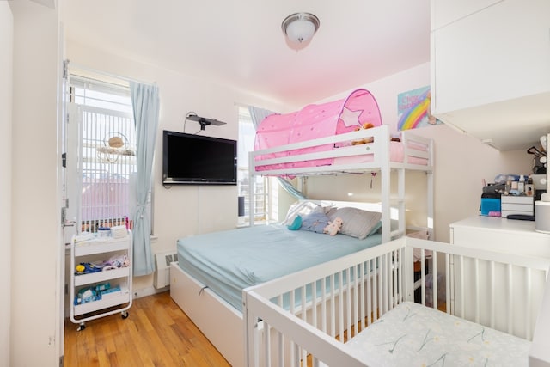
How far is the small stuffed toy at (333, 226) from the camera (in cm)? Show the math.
Edges: (340, 218), (328, 234)
Physical size ≈ 21.8 cm
Size in the image = √((340 − 328)² + (234 − 218)²) = 20 px
Focal length ≈ 240 px
Distance from the camera = focal length × physical size ÷ size in the image = 240 × 21.8 ÷ 20 = 261.6 cm
